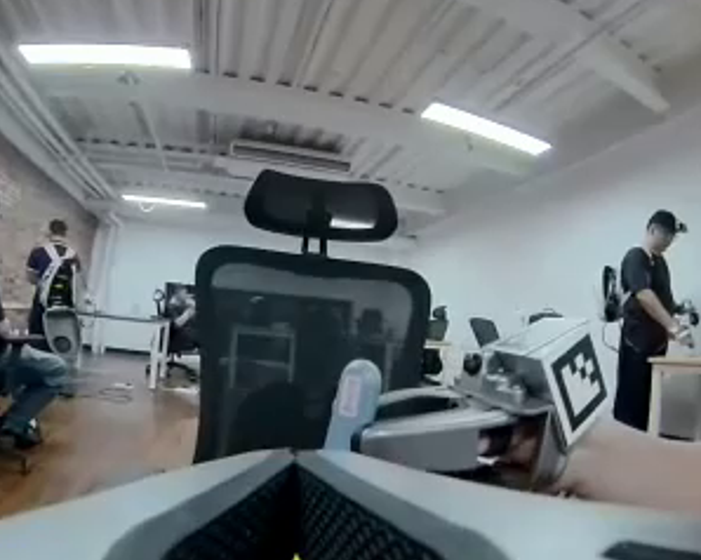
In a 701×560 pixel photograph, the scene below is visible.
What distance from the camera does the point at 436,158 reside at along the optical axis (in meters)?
4.30

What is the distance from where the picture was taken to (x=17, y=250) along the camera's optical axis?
263.1cm

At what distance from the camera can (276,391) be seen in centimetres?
65.8

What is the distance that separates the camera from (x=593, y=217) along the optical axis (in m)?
3.19

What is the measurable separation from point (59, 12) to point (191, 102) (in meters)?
1.30

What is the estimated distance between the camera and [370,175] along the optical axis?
4.87m

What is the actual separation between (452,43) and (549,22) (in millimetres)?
734

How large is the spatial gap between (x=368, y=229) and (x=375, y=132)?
9.102 feet

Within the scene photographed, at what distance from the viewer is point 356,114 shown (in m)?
3.19

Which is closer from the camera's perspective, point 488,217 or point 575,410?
point 575,410

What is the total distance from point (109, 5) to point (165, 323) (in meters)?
3.06

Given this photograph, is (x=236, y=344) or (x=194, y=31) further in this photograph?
(x=194, y=31)

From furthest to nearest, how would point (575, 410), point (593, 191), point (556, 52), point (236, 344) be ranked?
point (593, 191), point (556, 52), point (236, 344), point (575, 410)

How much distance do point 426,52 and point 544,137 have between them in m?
1.19

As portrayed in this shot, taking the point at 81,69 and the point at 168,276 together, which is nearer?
the point at 81,69

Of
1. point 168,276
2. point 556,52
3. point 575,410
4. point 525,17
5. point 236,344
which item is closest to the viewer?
point 575,410

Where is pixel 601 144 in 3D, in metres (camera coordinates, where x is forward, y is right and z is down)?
(3.105, 2.481, -1.277)

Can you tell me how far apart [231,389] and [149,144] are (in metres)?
4.23

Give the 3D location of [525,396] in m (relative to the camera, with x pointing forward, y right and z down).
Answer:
(0.233, 0.120, 0.078)

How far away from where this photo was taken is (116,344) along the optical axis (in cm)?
400.8

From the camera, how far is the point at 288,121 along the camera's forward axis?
3.00 m

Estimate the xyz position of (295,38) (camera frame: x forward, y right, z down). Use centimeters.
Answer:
(238.4, -36.2, -184.5)

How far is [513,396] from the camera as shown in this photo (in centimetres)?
23.0
